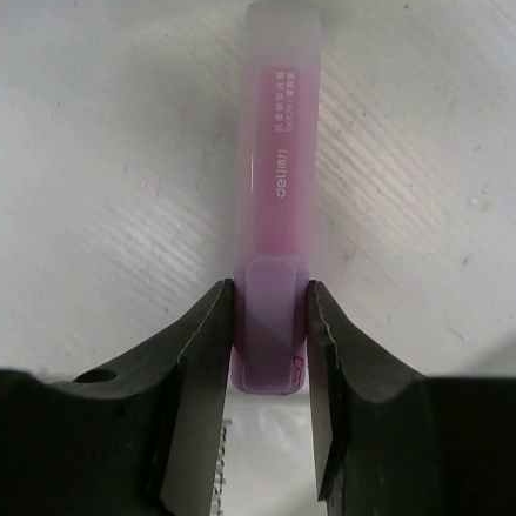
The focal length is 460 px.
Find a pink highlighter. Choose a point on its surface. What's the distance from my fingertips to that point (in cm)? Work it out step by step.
Where the fingertips would meet: at (271, 292), depth ~ 14.9 cm
Pink highlighter: at (281, 78), depth ~ 13.2 cm
Forward = object depth - fingertip depth = 13.2 - 14.9 = -1.7 cm
Right of the fingertips ~ 0.4 cm
Down from the fingertips ~ -6.3 cm
Straight-line distance = sqrt(forward**2 + right**2 + down**2) = sqrt((-1.7)**2 + 0.4**2 + (-6.3)**2) = 6.5 cm
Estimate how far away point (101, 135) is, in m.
0.165
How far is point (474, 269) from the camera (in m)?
0.185
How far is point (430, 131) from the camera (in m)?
0.172
